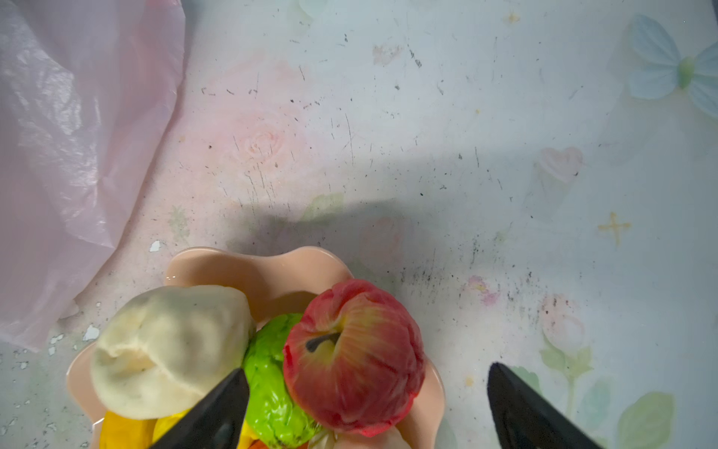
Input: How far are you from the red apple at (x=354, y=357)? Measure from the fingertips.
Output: roughly 1.0 cm
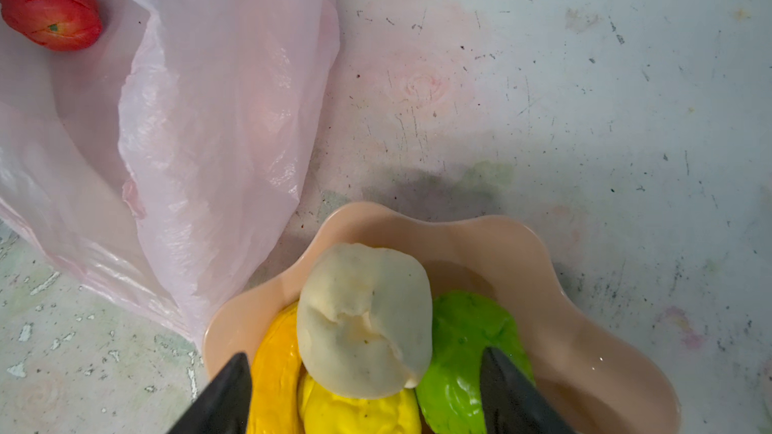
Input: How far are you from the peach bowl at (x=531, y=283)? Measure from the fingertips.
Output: roughly 14.9 cm
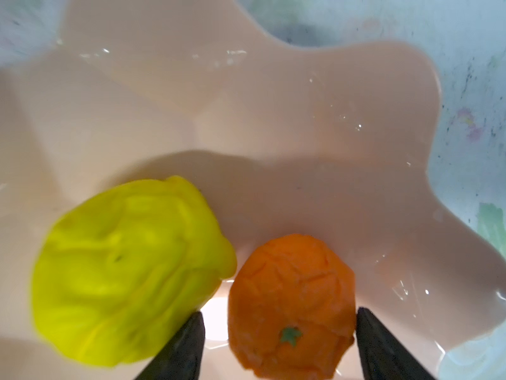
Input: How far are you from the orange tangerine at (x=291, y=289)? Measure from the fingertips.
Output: roughly 1.9 cm
